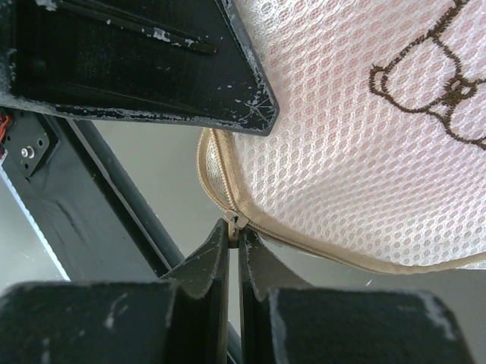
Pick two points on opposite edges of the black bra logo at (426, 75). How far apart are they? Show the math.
True size ≈ 3.1 cm
Edge pixels: (370, 75), (463, 75)
Size in pixels = 463 − 370 = 93 px
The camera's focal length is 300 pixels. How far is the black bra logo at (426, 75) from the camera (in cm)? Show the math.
Depth = focal length × true size / size in pixels = 300 × 3.1 / 93 = 10.0 cm
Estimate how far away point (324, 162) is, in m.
0.12
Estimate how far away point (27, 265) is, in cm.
37.6
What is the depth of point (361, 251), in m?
0.13
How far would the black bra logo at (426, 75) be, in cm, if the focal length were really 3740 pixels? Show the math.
Depth = focal length × true size / size in pixels = 3740 × 3.1 / 93 = 124.7 cm
